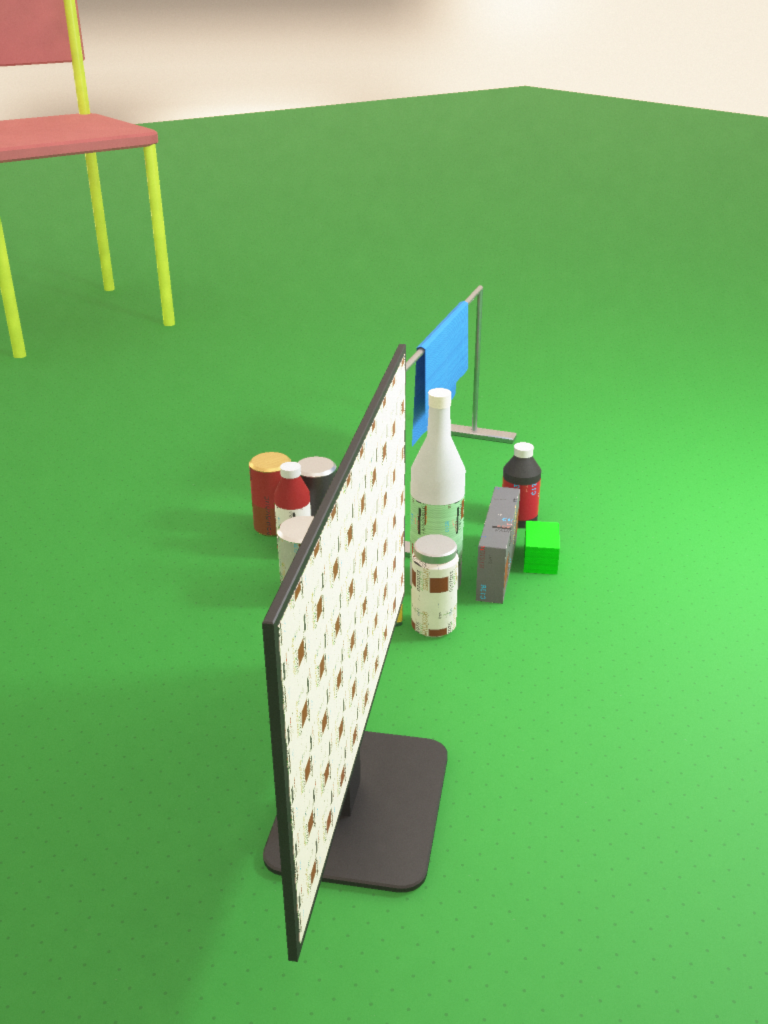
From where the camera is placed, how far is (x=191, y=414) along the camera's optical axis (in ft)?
6.689

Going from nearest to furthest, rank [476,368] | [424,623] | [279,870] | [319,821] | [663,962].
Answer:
1. [319,821]
2. [663,962]
3. [279,870]
4. [424,623]
5. [476,368]

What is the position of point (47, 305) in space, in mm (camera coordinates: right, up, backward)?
(-897, 551, -2680)

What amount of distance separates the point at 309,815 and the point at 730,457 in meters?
1.299

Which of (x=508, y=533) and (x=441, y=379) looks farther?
(x=441, y=379)

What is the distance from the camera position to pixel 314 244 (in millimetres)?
3228

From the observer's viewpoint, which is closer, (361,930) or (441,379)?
(361,930)

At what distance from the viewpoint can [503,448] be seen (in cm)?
189.1

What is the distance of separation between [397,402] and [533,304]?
5.491ft

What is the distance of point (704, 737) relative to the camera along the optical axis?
3.912ft

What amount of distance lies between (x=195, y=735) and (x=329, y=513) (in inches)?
20.30

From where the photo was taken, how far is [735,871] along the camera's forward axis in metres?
1.018

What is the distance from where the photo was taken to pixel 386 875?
39.52 inches

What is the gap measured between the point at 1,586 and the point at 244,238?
208.0 cm

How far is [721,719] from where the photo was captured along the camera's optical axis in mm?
1220

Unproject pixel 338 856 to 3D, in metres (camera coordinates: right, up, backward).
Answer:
(-0.046, -0.352, -1.025)

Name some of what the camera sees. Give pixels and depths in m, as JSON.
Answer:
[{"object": "box", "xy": [497, 545], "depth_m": 1.402}, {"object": "bottle", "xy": [438, 481], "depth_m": 1.368}]

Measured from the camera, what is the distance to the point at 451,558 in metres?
1.314
